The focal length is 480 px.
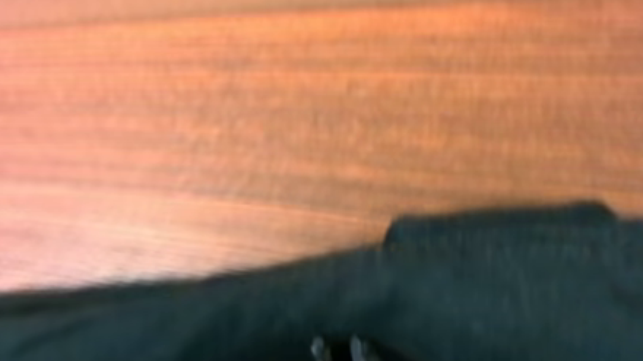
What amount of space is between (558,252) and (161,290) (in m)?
0.126

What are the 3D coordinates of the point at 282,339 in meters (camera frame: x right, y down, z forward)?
(-0.011, 0.047, 0.141)

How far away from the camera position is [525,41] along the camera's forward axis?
0.175m

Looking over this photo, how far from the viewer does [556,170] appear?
0.146 metres

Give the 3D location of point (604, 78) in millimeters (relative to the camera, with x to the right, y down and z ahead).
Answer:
(98, -36, 158)

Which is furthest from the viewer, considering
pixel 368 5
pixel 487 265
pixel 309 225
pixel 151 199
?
pixel 368 5

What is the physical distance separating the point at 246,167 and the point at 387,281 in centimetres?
7.0

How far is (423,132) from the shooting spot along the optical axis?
16.6 centimetres

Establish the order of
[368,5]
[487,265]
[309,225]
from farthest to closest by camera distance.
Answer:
[368,5] → [309,225] → [487,265]

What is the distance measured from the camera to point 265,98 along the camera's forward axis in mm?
194

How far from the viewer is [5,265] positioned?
18.3cm

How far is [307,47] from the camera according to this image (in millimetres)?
203

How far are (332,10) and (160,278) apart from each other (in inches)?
5.20

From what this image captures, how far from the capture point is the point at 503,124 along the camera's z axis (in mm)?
159

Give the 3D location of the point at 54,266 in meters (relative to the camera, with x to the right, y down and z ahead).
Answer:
(-0.096, 0.031, 0.177)

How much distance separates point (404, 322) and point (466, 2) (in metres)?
0.134

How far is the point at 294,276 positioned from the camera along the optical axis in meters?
0.149

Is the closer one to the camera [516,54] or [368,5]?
[516,54]

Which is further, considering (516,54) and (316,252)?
(516,54)

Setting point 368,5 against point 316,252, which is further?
point 368,5

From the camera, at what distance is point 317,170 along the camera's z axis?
169 mm

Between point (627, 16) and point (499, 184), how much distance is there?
0.087 meters

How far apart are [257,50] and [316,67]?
0.031 metres
